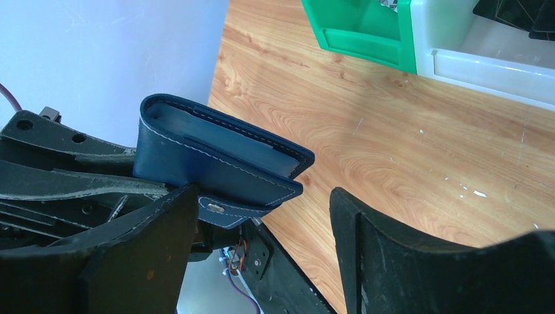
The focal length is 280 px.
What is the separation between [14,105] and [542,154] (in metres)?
0.711

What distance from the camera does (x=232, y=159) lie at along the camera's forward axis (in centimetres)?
11.9

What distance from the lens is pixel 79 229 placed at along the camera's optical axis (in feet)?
0.615

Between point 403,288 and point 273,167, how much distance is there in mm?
75

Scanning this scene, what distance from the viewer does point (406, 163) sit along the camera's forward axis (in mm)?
271

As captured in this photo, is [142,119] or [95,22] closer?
[142,119]

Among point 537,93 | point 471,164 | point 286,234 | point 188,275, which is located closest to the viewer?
point 537,93

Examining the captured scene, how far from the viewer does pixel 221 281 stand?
1.895ft

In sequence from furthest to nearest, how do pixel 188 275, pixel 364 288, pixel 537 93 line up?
1. pixel 188 275
2. pixel 537 93
3. pixel 364 288

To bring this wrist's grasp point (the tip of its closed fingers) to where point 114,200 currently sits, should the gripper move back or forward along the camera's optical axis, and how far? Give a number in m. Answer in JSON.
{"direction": "forward", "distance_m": 0.028}

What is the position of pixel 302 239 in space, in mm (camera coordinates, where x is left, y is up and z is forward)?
(-38, -116, 387)

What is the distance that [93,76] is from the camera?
0.542 meters

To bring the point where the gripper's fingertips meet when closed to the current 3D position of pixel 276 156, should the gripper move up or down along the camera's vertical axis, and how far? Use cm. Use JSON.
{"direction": "up", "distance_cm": 1.8}

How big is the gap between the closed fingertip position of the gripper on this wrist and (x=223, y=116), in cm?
5.0

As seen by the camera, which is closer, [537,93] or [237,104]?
[537,93]

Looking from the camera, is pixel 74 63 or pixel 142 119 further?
pixel 74 63

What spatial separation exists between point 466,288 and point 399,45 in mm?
224

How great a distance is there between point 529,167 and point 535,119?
0.112ft

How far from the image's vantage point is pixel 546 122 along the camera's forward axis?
19.2 centimetres

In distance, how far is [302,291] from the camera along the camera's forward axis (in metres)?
0.387

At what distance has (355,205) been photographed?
0.353 ft

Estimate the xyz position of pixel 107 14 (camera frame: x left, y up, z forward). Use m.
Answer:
(0.303, 0.256, 0.503)

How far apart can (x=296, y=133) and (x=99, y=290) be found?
1.126 ft

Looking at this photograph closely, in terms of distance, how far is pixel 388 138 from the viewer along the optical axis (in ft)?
0.938

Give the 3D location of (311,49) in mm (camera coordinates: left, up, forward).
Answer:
(-49, 140, 371)

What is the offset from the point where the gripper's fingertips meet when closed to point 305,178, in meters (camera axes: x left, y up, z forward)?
(-0.048, -0.013, 0.233)

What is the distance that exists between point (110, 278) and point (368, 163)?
275 millimetres
